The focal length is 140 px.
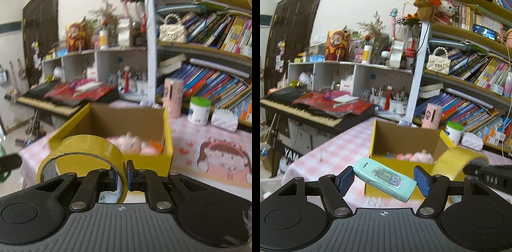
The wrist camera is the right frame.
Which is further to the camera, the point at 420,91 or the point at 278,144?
the point at 278,144

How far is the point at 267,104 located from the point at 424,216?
114.7 centimetres

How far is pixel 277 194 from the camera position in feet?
0.200

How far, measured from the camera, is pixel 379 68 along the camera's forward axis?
1.081 m

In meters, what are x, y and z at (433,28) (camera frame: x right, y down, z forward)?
(0.287, -0.590, 0.694)

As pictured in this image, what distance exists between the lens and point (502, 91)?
23.35 inches

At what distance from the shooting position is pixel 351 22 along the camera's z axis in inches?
39.28

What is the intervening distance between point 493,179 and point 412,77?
38.71 inches

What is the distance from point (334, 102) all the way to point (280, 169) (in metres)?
0.959

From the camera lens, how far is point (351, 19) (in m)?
0.989

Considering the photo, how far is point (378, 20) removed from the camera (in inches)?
30.73

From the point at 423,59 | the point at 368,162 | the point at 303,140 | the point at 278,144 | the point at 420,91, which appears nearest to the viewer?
the point at 368,162

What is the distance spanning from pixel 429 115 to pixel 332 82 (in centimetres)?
88.0

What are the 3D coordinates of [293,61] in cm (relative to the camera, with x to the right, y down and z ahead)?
(-99.8, -71.2, 122.2)

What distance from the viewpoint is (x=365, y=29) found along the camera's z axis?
80.6cm

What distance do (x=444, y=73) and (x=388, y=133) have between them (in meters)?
0.470

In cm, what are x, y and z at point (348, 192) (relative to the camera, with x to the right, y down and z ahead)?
(-9.0, 15.7, 30.8)

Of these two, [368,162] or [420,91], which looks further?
[420,91]

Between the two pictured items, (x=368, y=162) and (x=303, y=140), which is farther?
(x=303, y=140)

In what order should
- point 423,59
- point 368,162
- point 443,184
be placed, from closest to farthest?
point 443,184
point 368,162
point 423,59

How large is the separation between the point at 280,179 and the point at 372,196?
106.8 centimetres

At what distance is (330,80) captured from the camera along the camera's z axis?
120.0cm

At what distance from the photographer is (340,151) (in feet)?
1.527
